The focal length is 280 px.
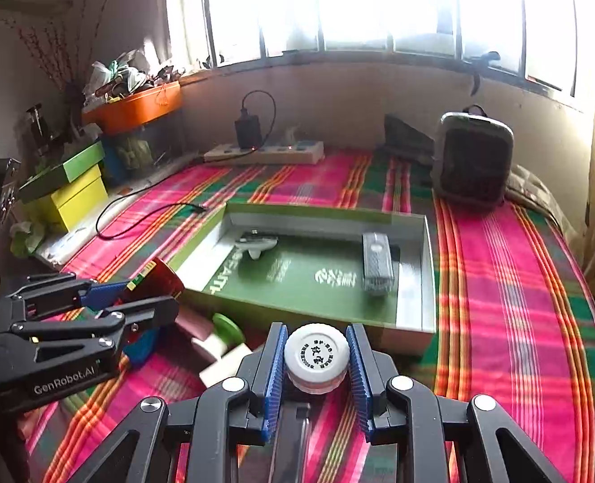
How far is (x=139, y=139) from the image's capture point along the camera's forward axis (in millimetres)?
557

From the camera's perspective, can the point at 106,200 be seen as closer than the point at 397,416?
No

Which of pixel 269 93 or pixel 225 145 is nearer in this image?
pixel 269 93

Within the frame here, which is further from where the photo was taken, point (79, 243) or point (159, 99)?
point (159, 99)

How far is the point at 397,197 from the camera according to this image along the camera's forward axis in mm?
384

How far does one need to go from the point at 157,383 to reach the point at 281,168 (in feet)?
1.358

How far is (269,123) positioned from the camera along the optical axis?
60.2 centimetres

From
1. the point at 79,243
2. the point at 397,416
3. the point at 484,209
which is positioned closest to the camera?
the point at 397,416

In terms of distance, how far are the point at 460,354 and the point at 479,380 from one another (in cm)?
2.9

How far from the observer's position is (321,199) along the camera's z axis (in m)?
0.389

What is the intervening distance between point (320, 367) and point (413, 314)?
0.148 m

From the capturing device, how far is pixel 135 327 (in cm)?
13.0

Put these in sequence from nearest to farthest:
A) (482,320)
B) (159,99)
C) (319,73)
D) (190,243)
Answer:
(482,320) → (190,243) → (319,73) → (159,99)

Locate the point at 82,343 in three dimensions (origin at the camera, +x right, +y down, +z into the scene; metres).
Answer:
(-0.096, 0.042, 0.088)

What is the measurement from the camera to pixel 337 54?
1.525 feet

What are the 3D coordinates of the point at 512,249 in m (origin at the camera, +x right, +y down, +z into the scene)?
(0.265, 0.004, 0.267)

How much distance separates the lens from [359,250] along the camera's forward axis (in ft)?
0.945

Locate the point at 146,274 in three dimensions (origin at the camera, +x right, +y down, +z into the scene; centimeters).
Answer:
(-9.7, 1.9, 15.8)

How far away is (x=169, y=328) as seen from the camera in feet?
0.761

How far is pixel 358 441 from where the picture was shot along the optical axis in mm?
141

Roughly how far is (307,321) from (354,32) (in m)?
0.559

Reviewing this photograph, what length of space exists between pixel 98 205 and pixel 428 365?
68.0 centimetres

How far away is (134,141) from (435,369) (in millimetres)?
722
